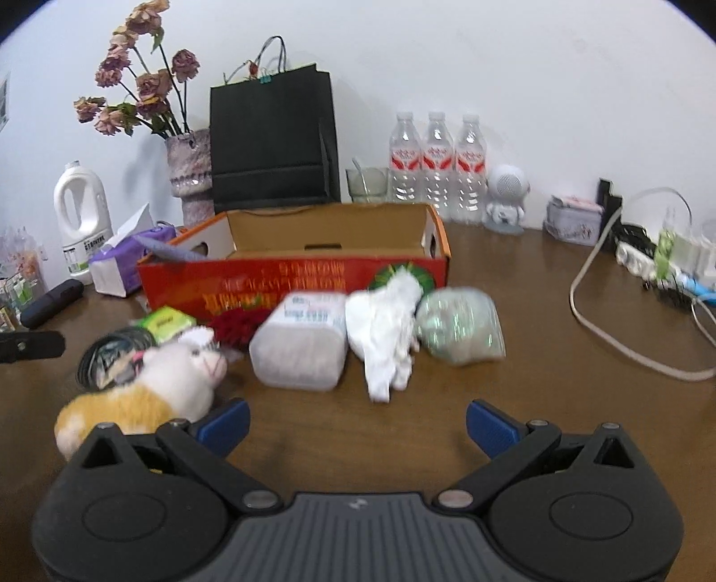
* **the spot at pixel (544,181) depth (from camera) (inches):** 22.5
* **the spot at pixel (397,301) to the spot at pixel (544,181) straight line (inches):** 21.6
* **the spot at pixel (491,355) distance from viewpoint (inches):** 9.5
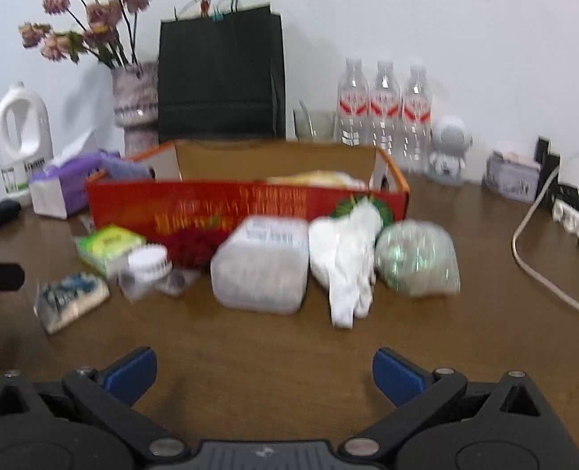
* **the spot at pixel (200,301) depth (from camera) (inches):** 9.6
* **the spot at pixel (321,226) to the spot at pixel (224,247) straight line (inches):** 3.0
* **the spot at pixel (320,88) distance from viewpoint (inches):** 26.0
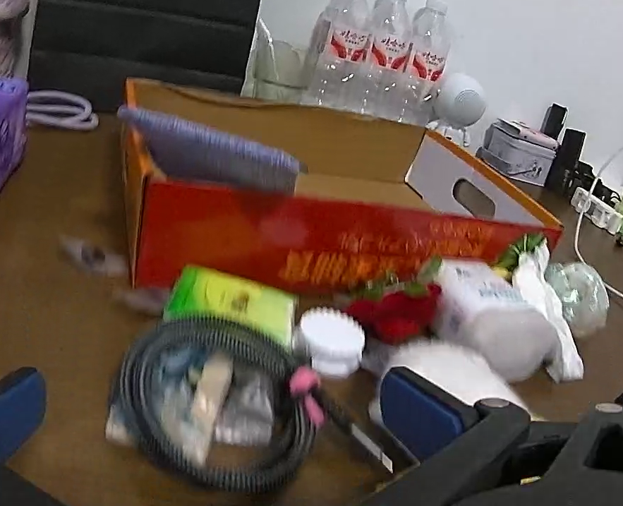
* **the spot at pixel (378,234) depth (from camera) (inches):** 12.7
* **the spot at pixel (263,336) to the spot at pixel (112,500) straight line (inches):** 4.2
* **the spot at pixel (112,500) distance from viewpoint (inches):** 6.9
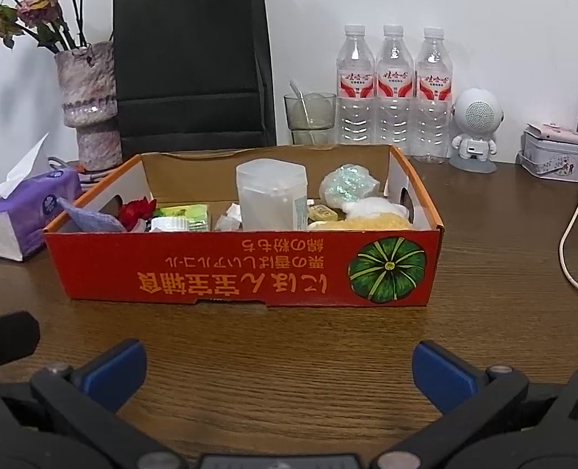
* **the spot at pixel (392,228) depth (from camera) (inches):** 12.3
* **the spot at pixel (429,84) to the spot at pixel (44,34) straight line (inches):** 26.5
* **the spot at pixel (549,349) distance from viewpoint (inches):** 10.1
